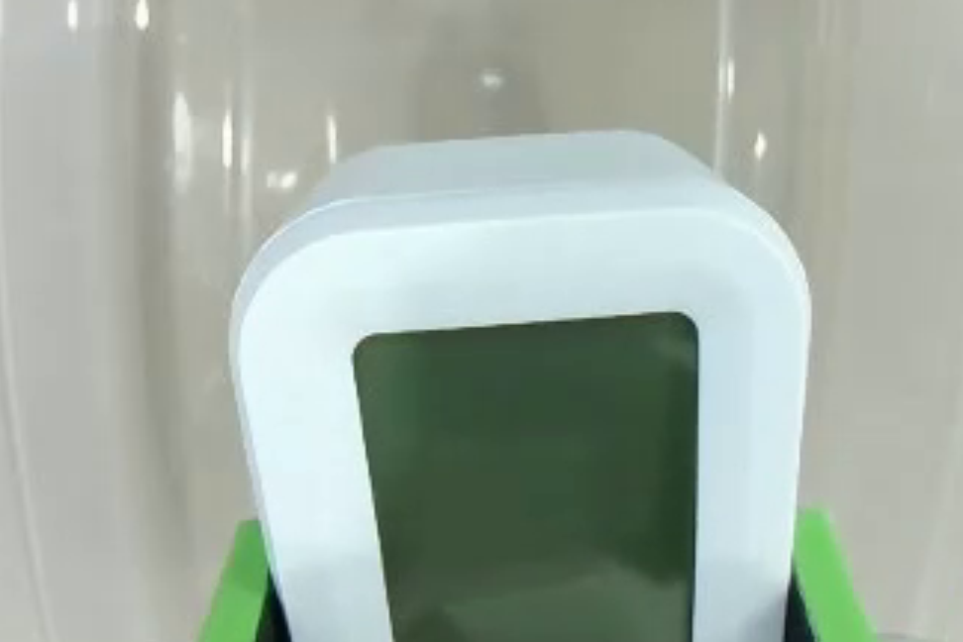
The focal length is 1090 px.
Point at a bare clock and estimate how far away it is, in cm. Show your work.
Position in the image: (521, 506)
Endpoints: (263, 524), (789, 524)
Span in pixels = 789 - 263 = 526 px
Physical span ~ 6.1 cm
Depth = focal length * physical span / span in pixels = 1090 * 6.1 / 526 = 12.6 cm
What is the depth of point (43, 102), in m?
0.240
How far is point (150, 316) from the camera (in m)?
0.256
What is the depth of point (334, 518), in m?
0.119
